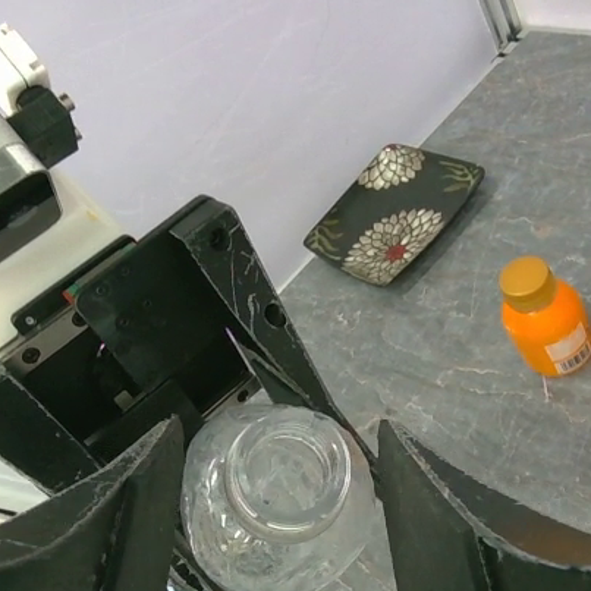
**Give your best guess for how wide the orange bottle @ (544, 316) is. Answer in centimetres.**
6.2cm wide.

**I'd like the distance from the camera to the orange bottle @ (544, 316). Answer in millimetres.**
It's about 457mm away.

